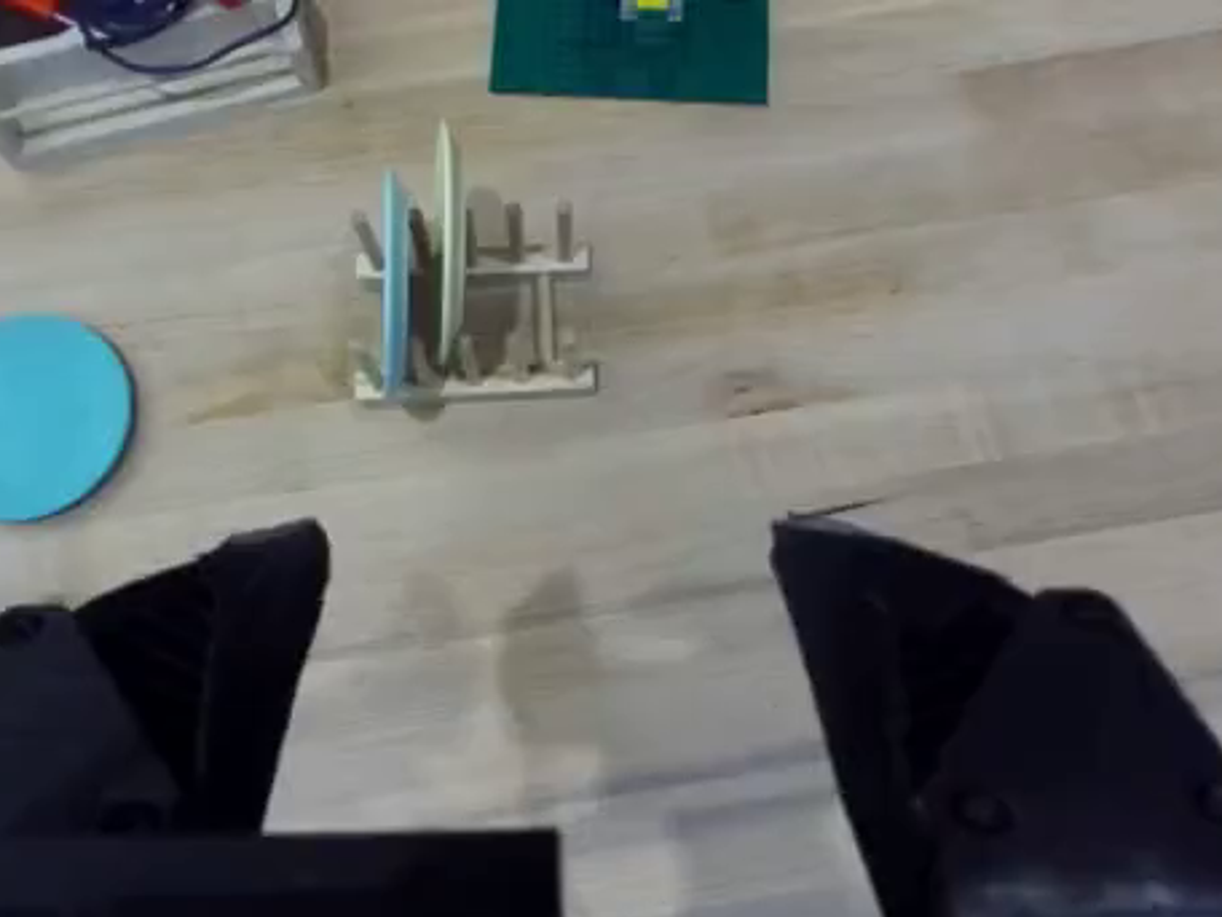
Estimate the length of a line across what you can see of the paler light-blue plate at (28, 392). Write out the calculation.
Actual span ~ 11.3 cm
Edge pixels: (25, 315), (25, 518)
Span in the image = 518 - 315 = 203 px
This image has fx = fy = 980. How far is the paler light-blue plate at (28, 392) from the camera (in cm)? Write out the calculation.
Distance = focal length * actual span / span in the image = 980 * 11.3 / 203 = 54.6 cm
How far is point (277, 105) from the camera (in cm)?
57.0
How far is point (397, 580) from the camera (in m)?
0.51
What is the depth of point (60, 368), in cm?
53.2
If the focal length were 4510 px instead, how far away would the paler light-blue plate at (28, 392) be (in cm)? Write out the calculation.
Distance = focal length * actual span / span in the image = 4510 * 11.3 / 203 = 251.0 cm
